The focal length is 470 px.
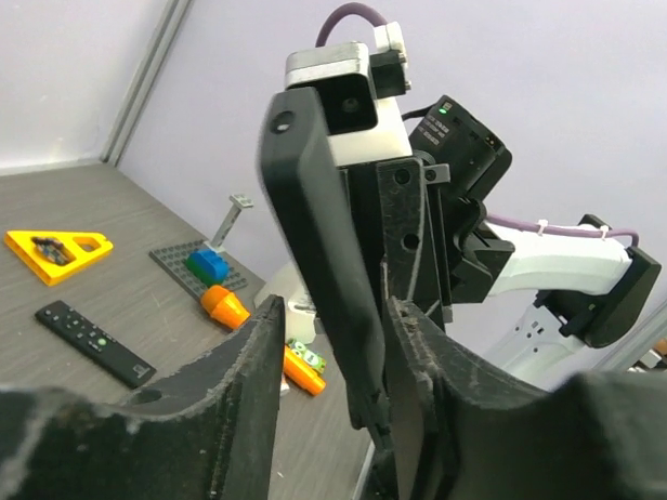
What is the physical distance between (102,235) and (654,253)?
896 mm

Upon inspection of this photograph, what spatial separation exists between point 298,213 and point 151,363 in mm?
577

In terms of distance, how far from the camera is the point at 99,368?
56.0cm

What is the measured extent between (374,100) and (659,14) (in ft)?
2.289

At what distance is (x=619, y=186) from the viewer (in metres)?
0.747

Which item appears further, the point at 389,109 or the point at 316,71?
the point at 389,109

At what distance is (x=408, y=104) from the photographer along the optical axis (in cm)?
80.5

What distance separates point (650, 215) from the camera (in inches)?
29.37

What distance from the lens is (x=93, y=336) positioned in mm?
578

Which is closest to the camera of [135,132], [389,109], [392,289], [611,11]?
[392,289]

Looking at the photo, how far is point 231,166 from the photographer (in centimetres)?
92.7

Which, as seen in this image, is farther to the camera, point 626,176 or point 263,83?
point 263,83

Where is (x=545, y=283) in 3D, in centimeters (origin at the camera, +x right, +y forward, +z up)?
(19.9, 43.0, -3.1)

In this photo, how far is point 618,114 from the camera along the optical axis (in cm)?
72.1

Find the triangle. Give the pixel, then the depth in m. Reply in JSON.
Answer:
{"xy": [56, 254], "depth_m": 0.639}

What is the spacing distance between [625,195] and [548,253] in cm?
45.1

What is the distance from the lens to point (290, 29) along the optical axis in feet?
2.720

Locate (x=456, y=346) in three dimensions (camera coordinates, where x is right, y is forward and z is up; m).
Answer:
(0.026, 0.099, -0.021)
